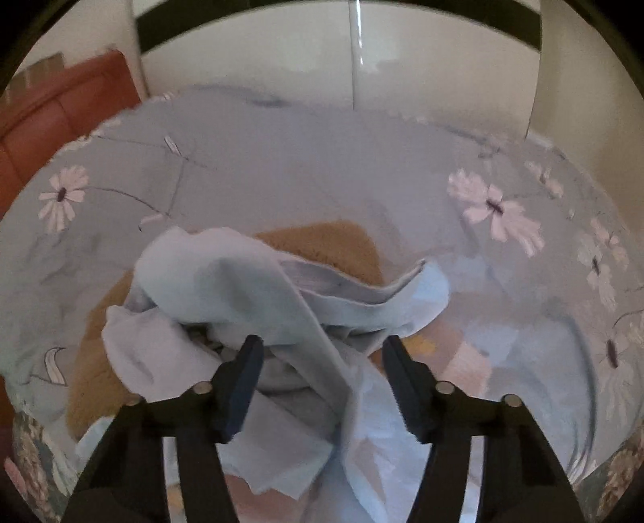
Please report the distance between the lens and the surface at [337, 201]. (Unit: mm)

~400 millimeters

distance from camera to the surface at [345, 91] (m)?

~0.761 meters

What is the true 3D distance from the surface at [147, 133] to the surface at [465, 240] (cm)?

~70.9 centimeters

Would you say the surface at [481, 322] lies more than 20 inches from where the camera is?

no

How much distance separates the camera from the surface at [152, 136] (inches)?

~16.4 inches

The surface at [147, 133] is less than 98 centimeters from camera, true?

yes

